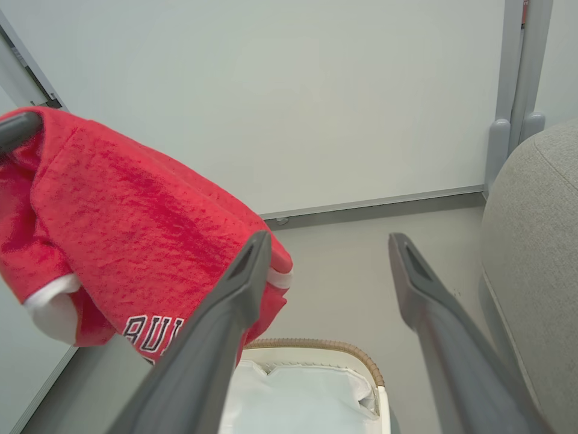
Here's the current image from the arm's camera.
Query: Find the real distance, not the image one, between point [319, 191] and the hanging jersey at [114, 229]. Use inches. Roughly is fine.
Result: 24
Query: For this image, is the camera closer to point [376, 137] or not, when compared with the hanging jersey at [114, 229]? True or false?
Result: False
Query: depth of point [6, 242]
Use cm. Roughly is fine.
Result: 16
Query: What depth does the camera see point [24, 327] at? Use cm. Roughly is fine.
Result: 58
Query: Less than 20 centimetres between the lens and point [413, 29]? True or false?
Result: False
